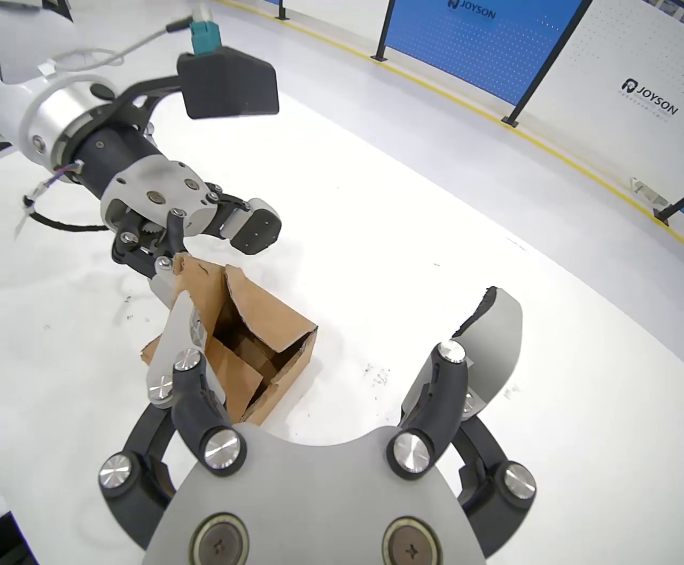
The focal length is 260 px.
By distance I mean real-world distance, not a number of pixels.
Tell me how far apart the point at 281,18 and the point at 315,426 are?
399.4 cm

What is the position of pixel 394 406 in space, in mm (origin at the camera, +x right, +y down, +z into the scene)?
(65, 112, 239)

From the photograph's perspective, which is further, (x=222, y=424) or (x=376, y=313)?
(x=376, y=313)

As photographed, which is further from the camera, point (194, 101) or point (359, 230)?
point (359, 230)

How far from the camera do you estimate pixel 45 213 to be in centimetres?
29.8

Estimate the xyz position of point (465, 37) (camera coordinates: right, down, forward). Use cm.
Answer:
(113.3, -198.6, 181.2)

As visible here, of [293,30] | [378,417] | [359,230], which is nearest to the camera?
[378,417]

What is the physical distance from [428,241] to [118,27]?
11.600 ft

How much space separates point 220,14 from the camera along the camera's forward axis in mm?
2573

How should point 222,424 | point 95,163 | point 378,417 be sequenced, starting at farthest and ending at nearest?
point 378,417 → point 95,163 → point 222,424

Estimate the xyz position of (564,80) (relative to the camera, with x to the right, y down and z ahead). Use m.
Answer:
(1.752, -1.505, 1.597)

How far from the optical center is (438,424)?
0.063 m

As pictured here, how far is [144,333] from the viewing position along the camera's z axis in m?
0.247

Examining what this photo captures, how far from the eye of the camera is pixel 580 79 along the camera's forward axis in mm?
1537

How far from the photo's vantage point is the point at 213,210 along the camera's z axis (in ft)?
0.694

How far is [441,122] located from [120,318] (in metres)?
2.292

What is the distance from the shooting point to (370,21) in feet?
7.105

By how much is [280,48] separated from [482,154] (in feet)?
6.615

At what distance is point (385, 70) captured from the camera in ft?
7.126

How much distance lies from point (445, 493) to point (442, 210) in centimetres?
39.1

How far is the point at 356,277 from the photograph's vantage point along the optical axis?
30.4 cm

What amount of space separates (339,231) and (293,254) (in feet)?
0.227

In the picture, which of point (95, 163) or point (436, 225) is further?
point (436, 225)
